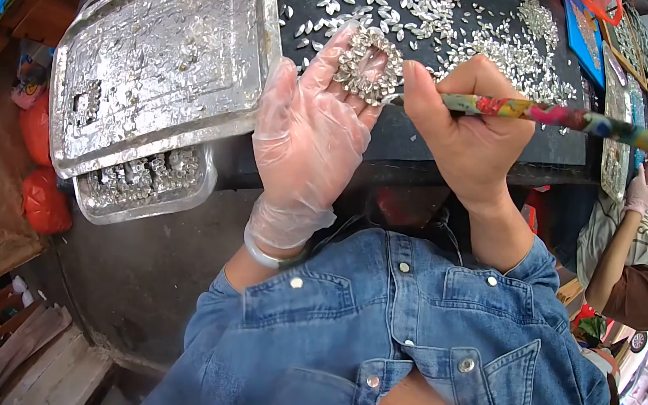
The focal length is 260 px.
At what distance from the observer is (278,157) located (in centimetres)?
16.1

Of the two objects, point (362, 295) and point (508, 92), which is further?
point (362, 295)

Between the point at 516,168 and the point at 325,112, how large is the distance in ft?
0.801

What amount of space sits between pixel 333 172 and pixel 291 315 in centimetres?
12.6

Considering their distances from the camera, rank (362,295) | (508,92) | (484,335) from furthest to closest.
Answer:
1. (362,295)
2. (484,335)
3. (508,92)

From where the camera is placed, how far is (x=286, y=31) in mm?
200

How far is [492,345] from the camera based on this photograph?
158 millimetres

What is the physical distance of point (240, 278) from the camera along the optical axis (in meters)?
0.284

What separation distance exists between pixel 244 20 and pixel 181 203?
17.7 cm

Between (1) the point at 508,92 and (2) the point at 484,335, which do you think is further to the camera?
(2) the point at 484,335

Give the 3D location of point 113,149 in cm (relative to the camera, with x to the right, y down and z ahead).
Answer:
(-20.8, -4.9, 18.9)

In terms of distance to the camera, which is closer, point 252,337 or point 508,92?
point 508,92

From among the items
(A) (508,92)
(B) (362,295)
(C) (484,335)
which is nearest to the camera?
(A) (508,92)

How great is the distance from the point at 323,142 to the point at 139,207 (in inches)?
7.59

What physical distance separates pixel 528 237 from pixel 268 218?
273mm

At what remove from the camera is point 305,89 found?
0.569 ft

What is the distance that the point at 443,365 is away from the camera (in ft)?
0.474

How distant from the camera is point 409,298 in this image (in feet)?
0.704

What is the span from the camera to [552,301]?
18.2 centimetres

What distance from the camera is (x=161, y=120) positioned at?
0.645 ft

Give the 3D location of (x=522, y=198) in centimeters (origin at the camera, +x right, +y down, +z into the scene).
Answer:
(40.1, -0.2, 41.1)

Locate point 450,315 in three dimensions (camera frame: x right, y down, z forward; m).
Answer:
(0.113, 0.102, 0.197)

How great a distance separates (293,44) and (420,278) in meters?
0.256
